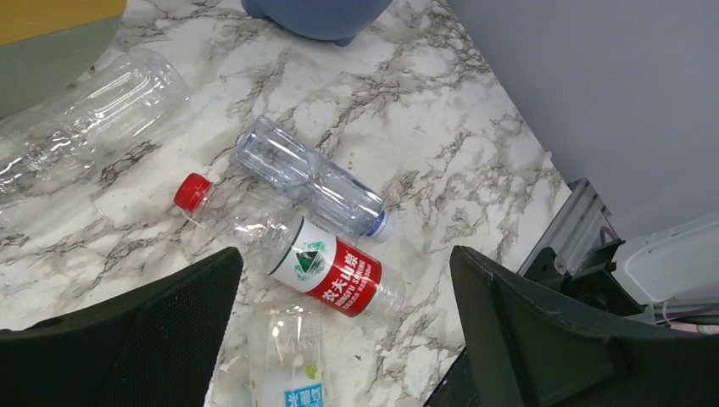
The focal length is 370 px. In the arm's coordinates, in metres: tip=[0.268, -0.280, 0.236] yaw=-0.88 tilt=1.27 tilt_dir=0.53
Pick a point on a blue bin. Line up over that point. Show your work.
Blue bin: pixel (328, 20)
Where the gripper would land: (235, 303)
Error right in the picture ≈ 0.057 m
Error up in the picture ≈ 0.314 m
Picture right, in the arm's axes = (cos(yaw), sin(yaw)) = (cos(-0.88), sin(-0.88)) = (0.637, -0.771)
Picture up, in the arm's axes = (-sin(yaw), cos(yaw)) = (0.771, 0.637)
Move = error right · picture right + error up · picture up = 0.057 · (0.637, -0.771) + 0.314 · (0.771, 0.637) = (0.278, 0.156) m
Goal = tip + move = (0.268, -0.280) + (0.278, 0.156) = (0.546, -0.124) m
Distance to move = √(0.278² + 0.156²) = 0.319 m
Lined up to begin with (within 0.02 m)? 0.319 ≥ 0.02, so no
